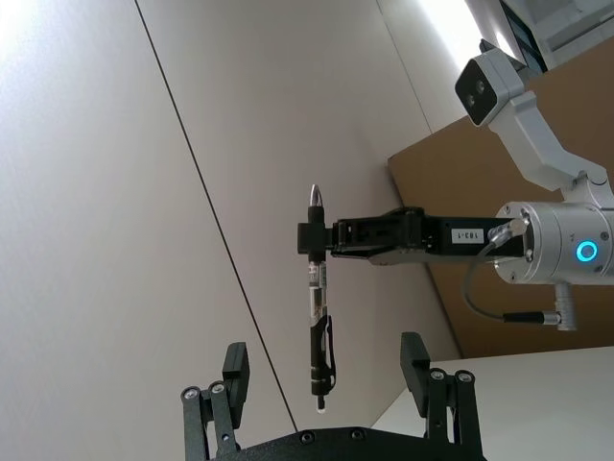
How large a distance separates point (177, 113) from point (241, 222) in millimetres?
206

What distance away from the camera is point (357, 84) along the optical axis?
1.043 meters

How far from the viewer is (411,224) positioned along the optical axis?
224 millimetres

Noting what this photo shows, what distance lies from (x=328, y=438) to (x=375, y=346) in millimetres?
688

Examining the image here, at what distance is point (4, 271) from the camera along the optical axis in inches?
16.09

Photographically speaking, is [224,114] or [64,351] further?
[224,114]

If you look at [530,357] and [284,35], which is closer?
[530,357]

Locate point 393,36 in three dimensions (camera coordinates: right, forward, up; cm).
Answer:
(28.3, 124.7, 62.3)

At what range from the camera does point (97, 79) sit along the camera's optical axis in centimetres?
54.1

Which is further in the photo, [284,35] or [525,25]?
[525,25]

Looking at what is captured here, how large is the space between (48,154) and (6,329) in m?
0.213

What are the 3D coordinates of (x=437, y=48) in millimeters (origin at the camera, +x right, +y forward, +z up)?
(512, 1487, 698)

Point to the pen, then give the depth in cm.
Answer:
(318, 326), 25.1 cm

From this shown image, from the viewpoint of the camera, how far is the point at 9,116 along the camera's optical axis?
452 mm

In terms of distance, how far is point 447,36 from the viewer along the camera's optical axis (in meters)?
1.592

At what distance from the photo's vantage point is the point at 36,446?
384mm

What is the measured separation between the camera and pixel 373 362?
2.478 ft

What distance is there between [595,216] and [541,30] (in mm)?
3175
